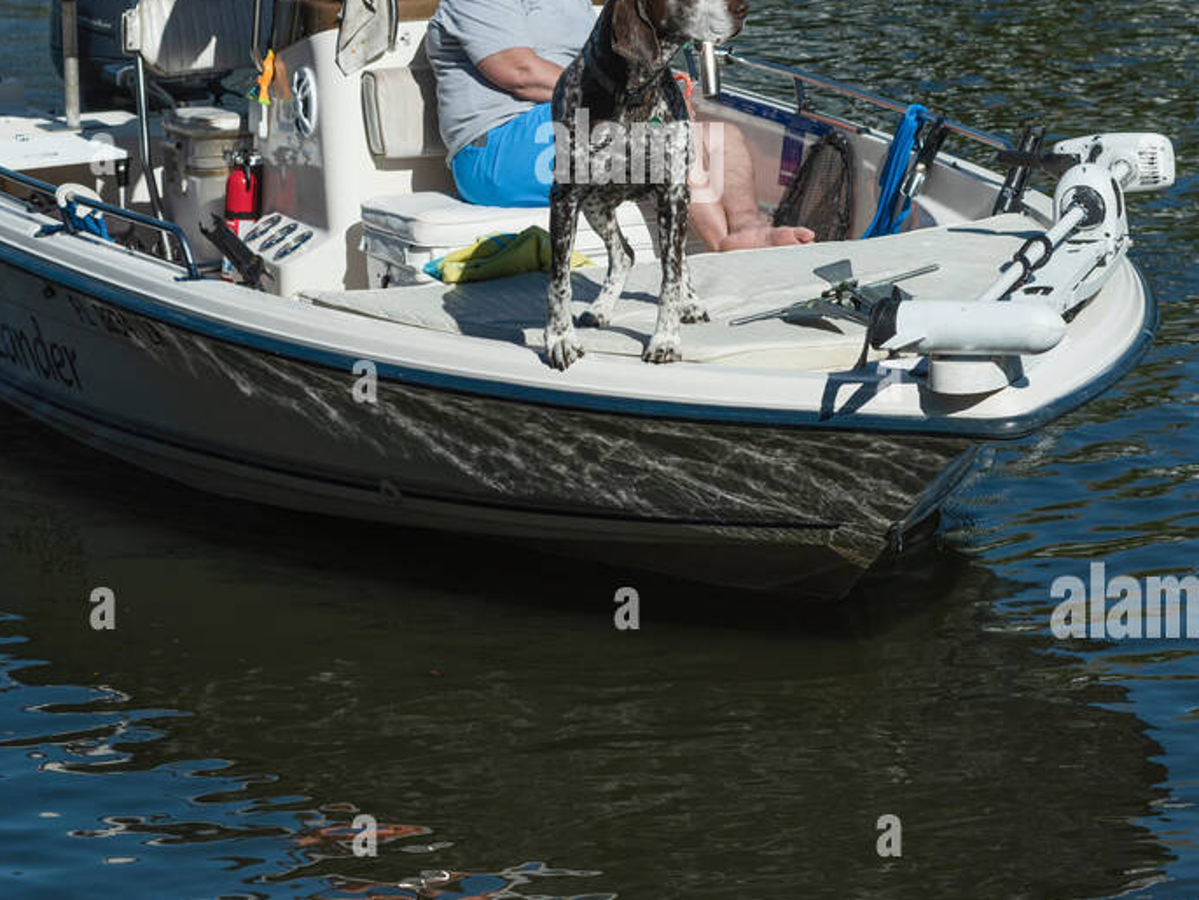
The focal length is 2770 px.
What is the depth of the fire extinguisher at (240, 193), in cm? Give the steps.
Opposite edges: (243, 153), (239, 231)
Real size ≈ 26.3 cm
Apparent size = √((243 − 239)² + (231 − 153)²) = 78 px
Depth = focal length × real size / apparent size = 2770 × 26.3 / 78 = 934.0 cm
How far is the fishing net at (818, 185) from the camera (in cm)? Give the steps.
Opposite edges: (828, 129), (828, 241)
Real size ≈ 38.1 cm
Apparent size = 241 − 129 = 112 px
Depth = focal length × real size / apparent size = 2770 × 38.1 / 112 = 942.3 cm
